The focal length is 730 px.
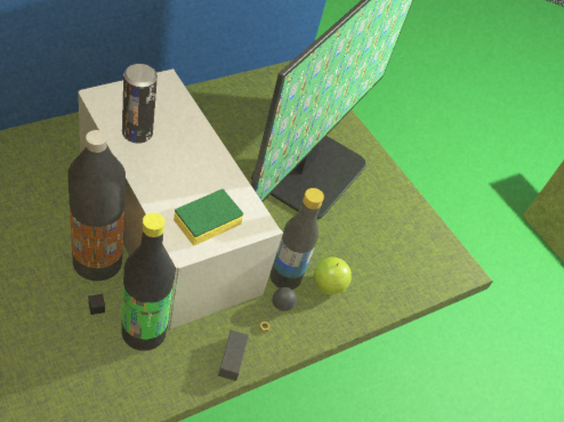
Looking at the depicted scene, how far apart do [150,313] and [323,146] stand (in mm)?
624

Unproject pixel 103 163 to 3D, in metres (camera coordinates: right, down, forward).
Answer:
(-0.264, -0.070, 1.076)

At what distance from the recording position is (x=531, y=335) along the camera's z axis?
2.33 m

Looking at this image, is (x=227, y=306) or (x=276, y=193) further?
(x=276, y=193)

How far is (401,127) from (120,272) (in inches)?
69.54

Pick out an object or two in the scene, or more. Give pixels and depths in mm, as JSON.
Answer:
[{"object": "sponge", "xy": [208, 217], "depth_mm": 1133}, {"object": "monitor", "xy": [332, 94], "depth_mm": 1341}, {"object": "bottle", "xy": [96, 210], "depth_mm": 1117}]

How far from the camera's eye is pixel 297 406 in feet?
6.60

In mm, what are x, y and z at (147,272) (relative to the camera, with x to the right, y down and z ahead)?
(-193, 88, 1043)

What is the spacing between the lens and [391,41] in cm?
150.8

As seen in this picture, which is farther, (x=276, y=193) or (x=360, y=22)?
(x=276, y=193)

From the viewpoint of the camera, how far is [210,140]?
127.9 cm

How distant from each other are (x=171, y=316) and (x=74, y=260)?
0.666 feet

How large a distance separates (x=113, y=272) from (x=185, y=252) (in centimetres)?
21.5

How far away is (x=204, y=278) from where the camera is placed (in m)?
1.16

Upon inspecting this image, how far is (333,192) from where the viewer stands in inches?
58.96

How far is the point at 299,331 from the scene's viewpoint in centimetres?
128.3

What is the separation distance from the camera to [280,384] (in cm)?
204.2
